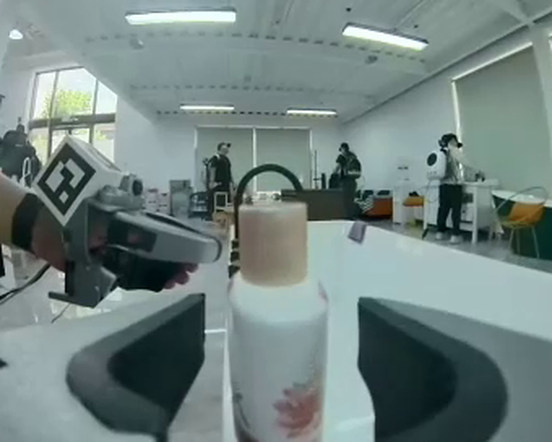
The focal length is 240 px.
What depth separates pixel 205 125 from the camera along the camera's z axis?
584.2 centimetres

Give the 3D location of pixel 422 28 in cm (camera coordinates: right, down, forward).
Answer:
(187.1, -237.4, 220.5)

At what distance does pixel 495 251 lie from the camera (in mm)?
2135

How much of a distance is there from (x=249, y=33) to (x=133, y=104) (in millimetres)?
3183

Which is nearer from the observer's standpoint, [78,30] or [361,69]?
[78,30]

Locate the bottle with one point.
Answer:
(275, 368)

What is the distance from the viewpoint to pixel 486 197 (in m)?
2.576

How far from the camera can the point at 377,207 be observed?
4.696 metres

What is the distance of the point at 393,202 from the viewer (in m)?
4.297

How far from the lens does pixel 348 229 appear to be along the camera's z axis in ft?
4.539

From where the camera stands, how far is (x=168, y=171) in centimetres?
588.0

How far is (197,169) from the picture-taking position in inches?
235.72

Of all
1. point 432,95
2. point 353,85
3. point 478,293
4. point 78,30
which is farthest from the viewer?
point 353,85

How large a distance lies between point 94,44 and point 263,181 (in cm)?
493.2

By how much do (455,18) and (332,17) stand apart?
155.7 centimetres

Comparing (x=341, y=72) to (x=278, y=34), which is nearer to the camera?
(x=278, y=34)

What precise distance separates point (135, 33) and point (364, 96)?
4.467 meters

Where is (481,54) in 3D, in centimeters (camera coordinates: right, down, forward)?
(292.5, -224.6, 230.4)
